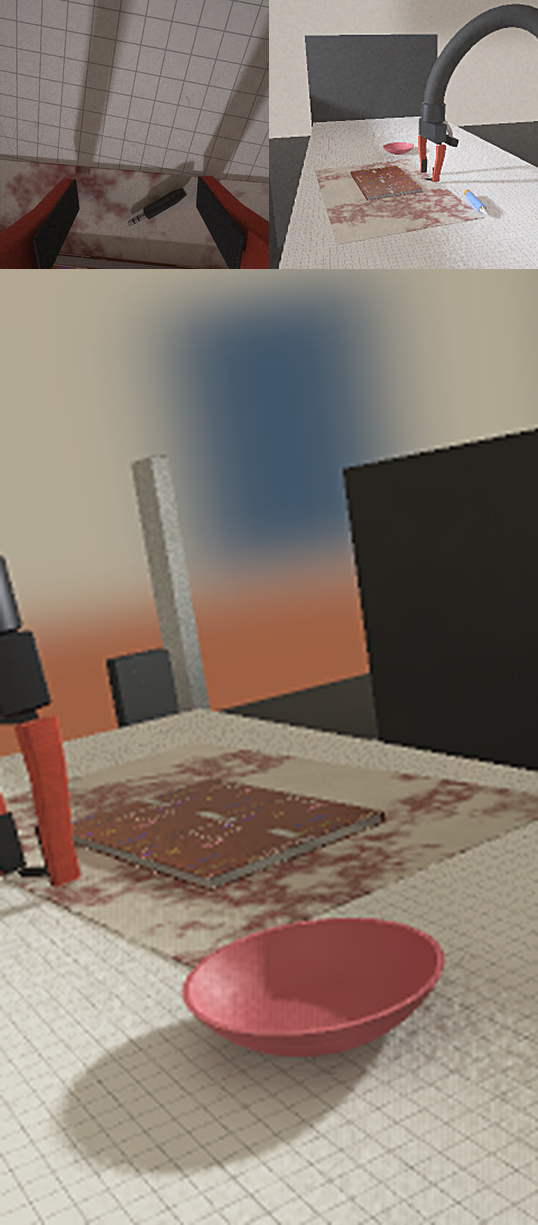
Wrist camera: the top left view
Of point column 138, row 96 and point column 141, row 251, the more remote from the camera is point column 141, row 251.
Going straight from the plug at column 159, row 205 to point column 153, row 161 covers 26 mm.
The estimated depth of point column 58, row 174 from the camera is 109 mm.
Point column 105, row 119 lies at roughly 99 mm from the camera.
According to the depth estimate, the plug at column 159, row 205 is 103 mm from the camera.
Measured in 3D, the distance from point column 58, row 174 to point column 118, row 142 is 43 mm.
